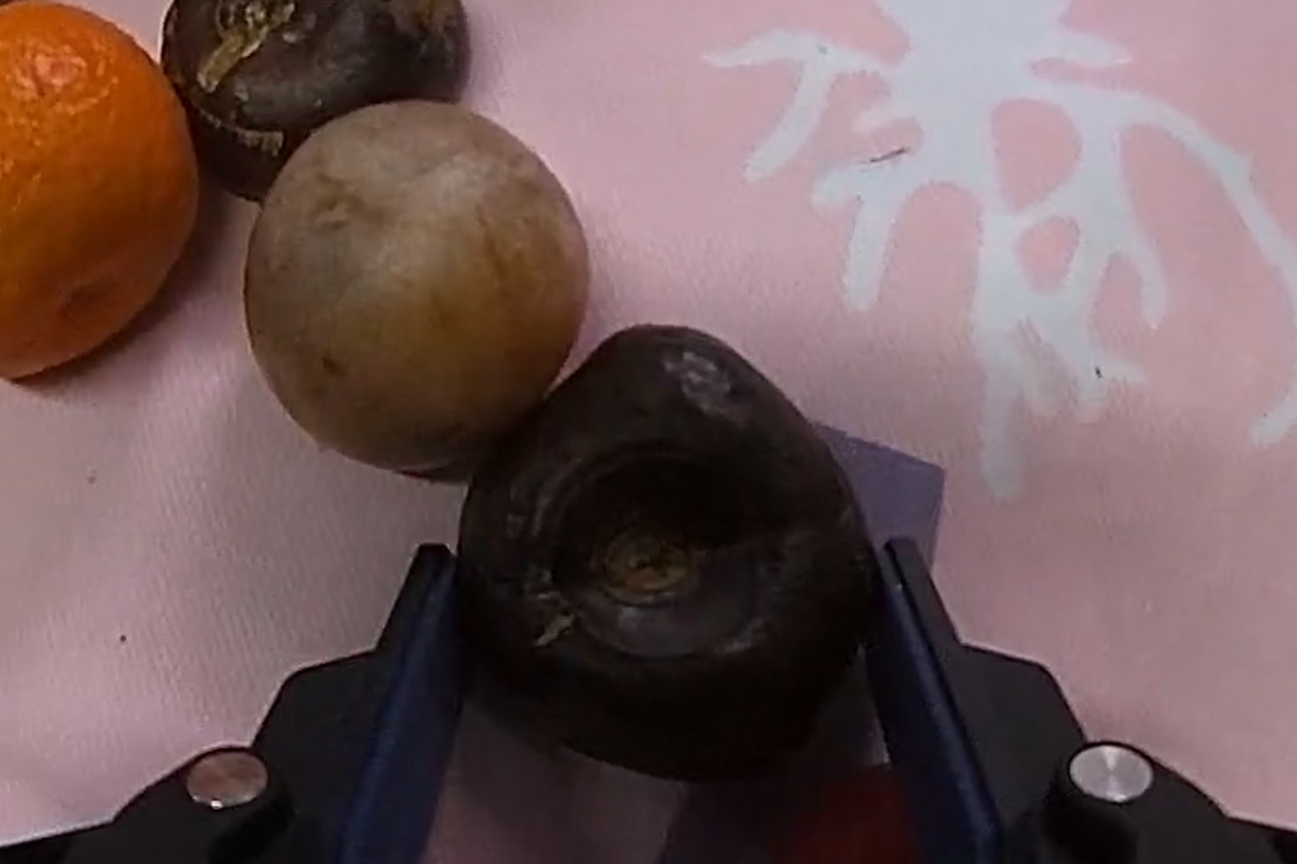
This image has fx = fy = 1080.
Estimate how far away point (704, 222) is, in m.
0.147
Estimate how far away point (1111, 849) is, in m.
0.067
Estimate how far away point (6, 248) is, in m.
0.104
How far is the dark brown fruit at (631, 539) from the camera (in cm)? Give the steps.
Real span ≈ 4.5 cm
Edge pixels: (490, 453), (845, 669)
Span in the image = √((845 - 490)² + (669 - 453)²) = 416 px
Distance from the camera = focal length · real span / span in the image = 1080 · 4.5 / 416 = 11.7 cm
